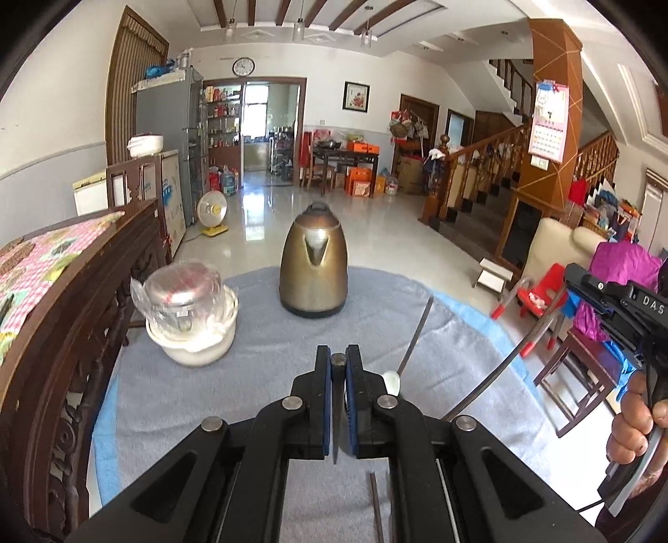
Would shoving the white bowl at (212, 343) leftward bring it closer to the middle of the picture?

No.

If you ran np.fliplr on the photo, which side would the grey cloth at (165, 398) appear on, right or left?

Right.

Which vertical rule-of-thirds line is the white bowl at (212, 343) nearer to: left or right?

Left.

